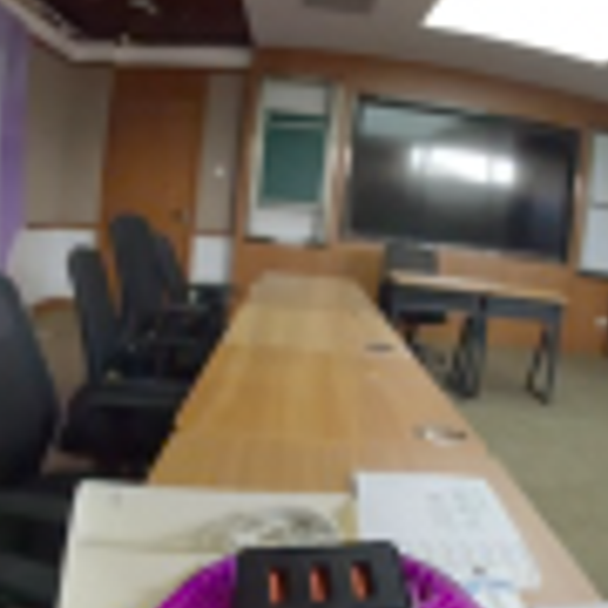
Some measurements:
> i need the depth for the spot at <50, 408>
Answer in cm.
126.9
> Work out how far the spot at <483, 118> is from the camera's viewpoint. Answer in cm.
514.4
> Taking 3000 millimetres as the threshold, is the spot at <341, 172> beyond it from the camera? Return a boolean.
True
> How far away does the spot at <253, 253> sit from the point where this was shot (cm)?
528.2
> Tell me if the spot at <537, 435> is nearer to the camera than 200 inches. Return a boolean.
True
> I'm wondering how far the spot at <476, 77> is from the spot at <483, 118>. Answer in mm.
397
